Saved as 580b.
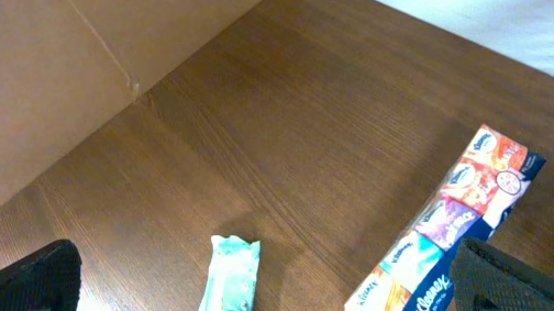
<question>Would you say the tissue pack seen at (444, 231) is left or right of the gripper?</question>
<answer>right</answer>
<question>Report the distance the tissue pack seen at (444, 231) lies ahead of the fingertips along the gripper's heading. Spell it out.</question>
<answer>twenty-one centimetres</answer>
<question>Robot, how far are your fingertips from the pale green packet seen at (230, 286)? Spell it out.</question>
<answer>thirty-three centimetres</answer>
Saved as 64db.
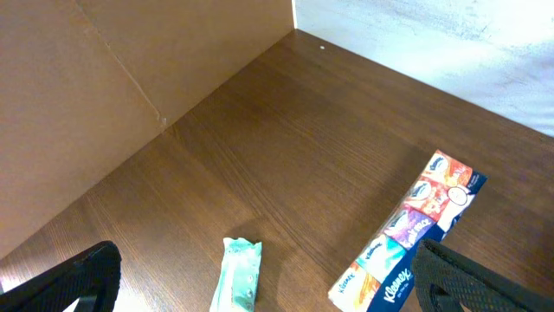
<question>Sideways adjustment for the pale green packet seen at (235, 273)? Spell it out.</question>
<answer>six centimetres to the left</answer>
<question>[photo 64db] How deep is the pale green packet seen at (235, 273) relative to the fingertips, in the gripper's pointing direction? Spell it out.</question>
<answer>twenty-one centimetres</answer>
